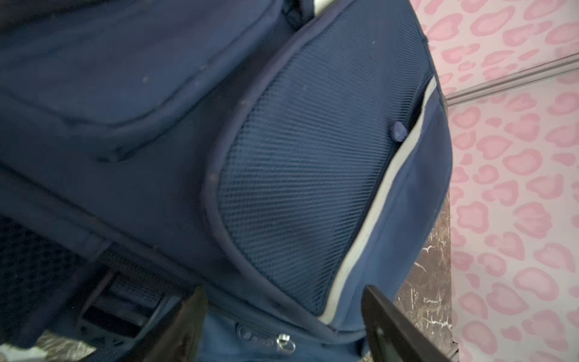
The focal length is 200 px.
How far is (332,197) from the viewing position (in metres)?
0.113

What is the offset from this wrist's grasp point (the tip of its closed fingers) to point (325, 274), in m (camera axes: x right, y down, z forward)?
(0.025, -0.002, 0.019)

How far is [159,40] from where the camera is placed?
7.2 cm

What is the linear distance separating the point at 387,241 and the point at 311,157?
0.317 ft

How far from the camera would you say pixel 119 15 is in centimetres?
7.2

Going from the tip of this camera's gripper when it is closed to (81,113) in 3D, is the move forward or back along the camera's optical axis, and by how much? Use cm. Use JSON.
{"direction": "back", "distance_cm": 3.5}

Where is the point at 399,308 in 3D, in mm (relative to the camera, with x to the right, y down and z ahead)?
(218, 222, 376)

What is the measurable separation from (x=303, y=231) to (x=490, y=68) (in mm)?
835

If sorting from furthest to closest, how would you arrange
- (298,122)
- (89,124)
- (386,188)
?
1. (386,188)
2. (298,122)
3. (89,124)

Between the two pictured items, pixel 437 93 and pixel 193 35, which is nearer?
pixel 193 35

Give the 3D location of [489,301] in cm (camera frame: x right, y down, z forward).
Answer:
(59.0, 32.0, 57.4)

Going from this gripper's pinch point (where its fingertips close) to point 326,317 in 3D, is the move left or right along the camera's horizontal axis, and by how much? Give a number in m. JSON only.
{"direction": "right", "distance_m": 0.025}

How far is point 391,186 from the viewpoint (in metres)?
0.146

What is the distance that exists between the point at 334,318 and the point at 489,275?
760 millimetres

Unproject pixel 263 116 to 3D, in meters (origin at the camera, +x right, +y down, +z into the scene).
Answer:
(-0.007, -0.024, 0.082)

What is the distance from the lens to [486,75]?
611 mm

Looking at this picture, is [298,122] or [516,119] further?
[516,119]

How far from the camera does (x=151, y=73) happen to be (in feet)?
0.225

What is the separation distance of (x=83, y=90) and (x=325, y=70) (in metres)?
0.097

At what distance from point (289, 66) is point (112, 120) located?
6.8 centimetres

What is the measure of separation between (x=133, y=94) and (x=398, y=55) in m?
0.189

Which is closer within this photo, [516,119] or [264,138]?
[264,138]

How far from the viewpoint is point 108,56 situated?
0.219 ft

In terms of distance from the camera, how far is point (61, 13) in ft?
0.217

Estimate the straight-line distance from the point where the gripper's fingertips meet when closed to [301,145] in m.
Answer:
0.068

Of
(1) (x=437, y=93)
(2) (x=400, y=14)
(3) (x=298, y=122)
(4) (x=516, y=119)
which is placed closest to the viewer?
(3) (x=298, y=122)

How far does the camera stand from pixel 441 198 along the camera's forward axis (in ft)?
0.611
